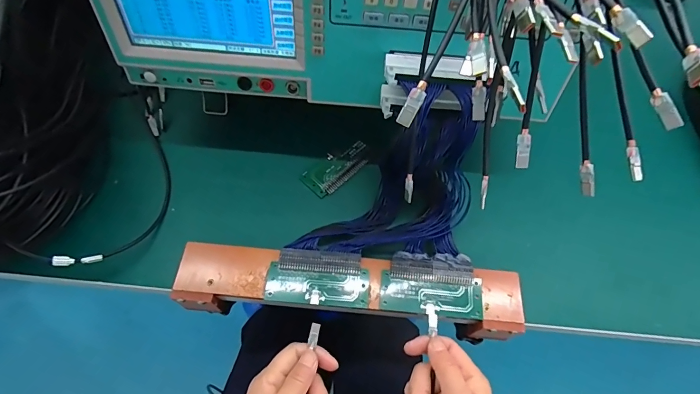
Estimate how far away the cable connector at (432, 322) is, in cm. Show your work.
Opposite edges: (430, 303), (434, 336)
True size ≈ 3.2 cm
Apparent size = √((434 − 430)² + (336 − 303)²) = 33 px
Focal length ≈ 370 px
Depth = focal length × true size / apparent size = 370 × 3.2 / 33 = 35.9 cm
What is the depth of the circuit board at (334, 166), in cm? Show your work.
Opposite edges: (309, 188), (367, 146)
True size ≈ 8.5 cm
Apparent size = √((367 − 309)² + (188 − 146)²) = 72 px
Depth = focal length × true size / apparent size = 370 × 8.5 / 72 = 43.7 cm
